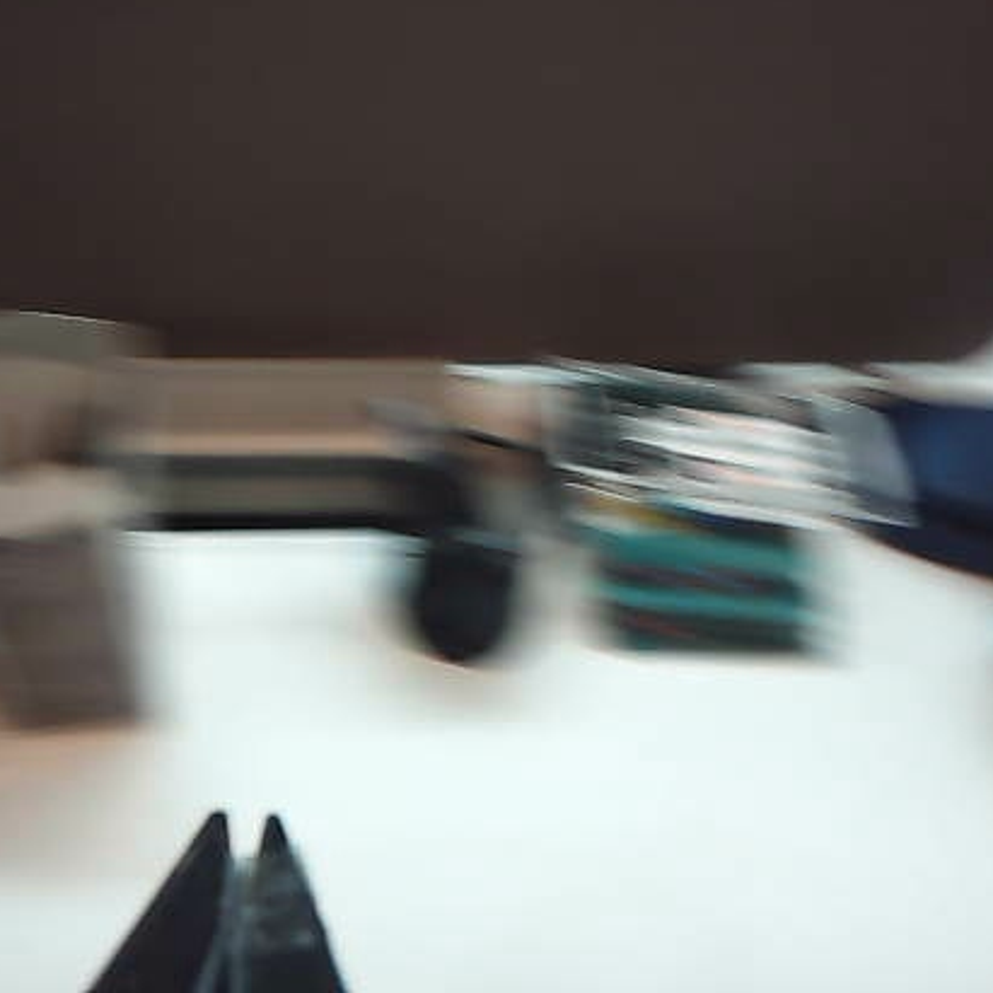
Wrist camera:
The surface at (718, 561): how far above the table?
0.041 m.
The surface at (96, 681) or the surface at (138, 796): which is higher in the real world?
The surface at (96, 681).
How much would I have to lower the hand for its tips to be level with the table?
0.423 m.
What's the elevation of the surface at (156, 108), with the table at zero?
0.221 m.
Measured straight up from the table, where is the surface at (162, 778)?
0.000 m.
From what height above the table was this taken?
0.515 m.
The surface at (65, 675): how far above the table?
0.055 m.
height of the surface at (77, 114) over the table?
0.216 m.
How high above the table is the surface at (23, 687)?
0.045 m.
